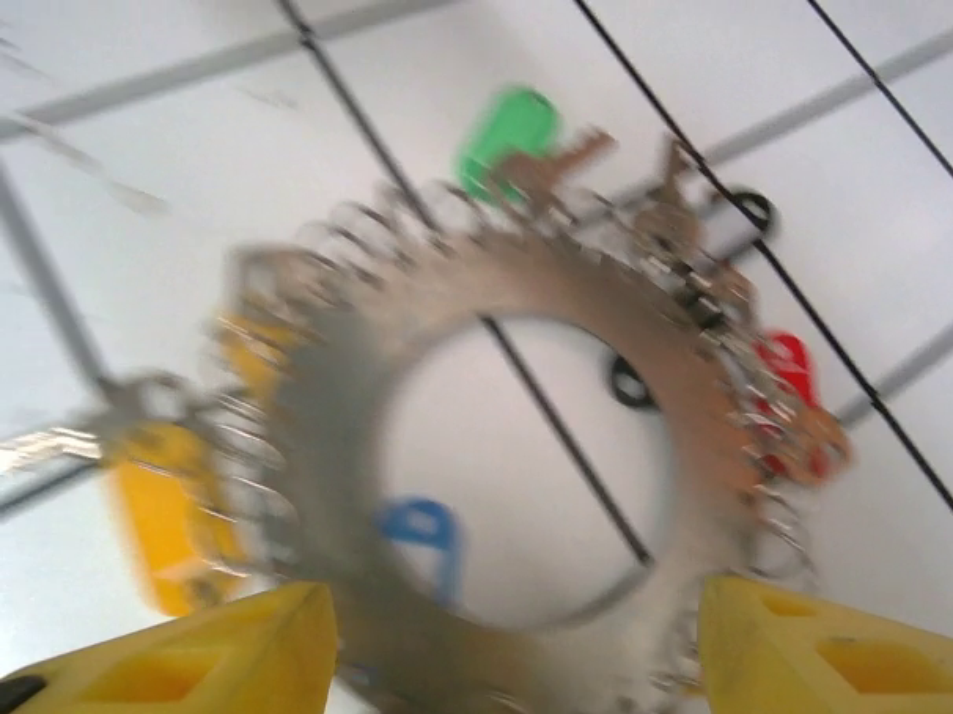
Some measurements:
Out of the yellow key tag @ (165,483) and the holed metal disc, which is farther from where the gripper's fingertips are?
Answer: the yellow key tag
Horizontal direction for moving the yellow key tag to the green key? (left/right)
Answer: right
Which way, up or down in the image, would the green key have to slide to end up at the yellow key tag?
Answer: down
